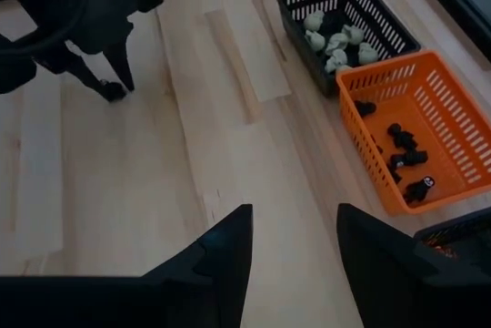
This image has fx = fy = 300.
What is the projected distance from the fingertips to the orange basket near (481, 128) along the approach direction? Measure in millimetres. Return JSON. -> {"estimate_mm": 172}
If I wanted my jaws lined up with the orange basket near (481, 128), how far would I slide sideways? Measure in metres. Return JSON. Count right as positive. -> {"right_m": 0.190}
